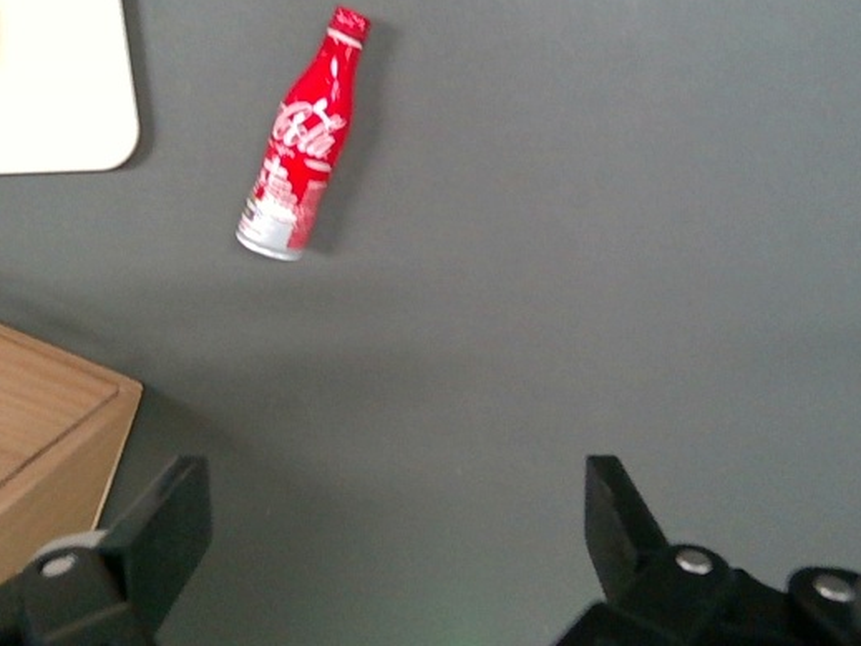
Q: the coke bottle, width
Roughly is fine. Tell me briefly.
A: About 5 centimeters.
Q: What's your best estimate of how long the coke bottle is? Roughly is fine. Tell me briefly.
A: It measures roughly 19 centimeters.
